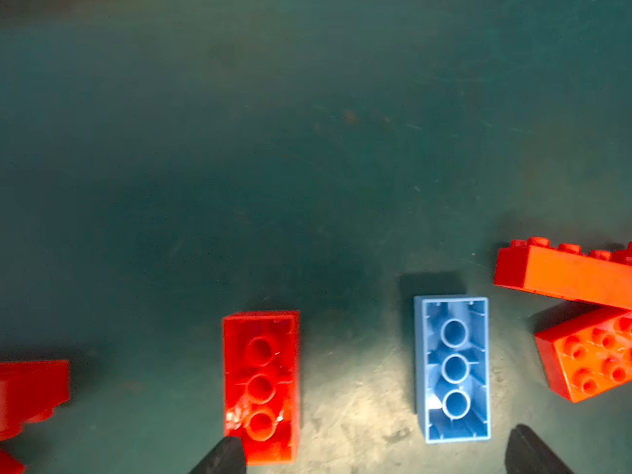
How much farther point (89, 66) is than the upturned red brick at (261, 386) from the camera: 3.0cm.
Measured point to point, the blue brick at (451, 367) and point (89, 66) are 23.2cm apart.
Relative to the camera, the blue brick at (451, 367) sits at a depth of 15.5cm.
Point (382, 293) and the upturned red brick at (261, 386) sit about 7.2cm from each other.
